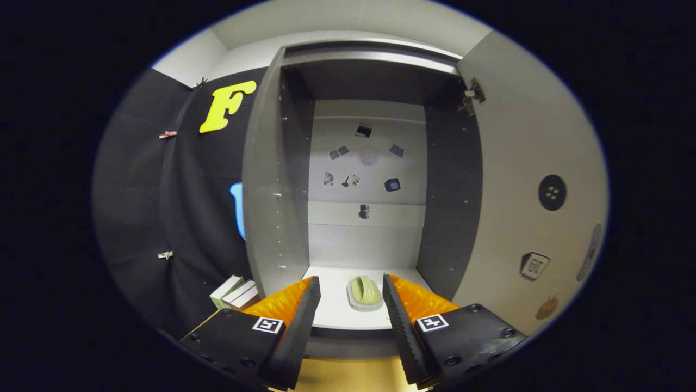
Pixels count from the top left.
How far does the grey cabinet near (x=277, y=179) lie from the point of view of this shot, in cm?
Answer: approximately 27.7 cm
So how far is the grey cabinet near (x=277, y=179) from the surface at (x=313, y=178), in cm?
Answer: approximately 23.0 cm
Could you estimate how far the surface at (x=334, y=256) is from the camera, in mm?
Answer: approximately 527 mm
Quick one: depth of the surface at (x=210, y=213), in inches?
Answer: approximately 20.3 in
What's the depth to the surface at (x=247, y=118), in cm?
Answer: approximately 49.6 cm
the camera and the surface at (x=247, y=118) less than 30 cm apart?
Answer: no
